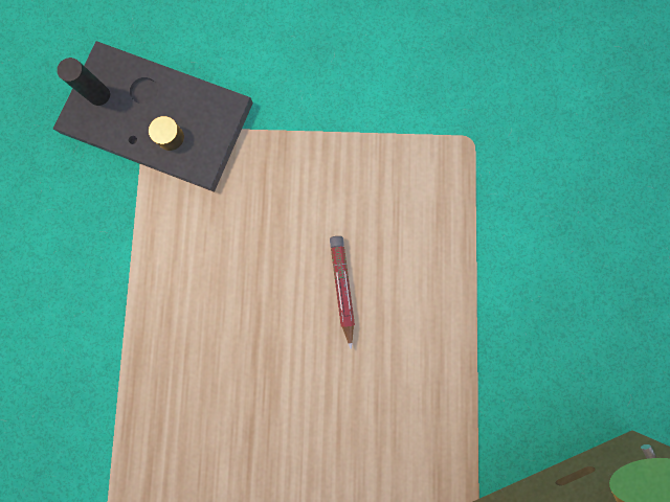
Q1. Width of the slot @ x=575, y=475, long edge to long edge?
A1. About 8 mm.

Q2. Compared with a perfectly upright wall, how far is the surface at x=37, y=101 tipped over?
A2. About 90°.

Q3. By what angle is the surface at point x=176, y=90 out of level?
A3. About 0°.

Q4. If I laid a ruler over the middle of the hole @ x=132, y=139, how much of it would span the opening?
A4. About 7 mm.

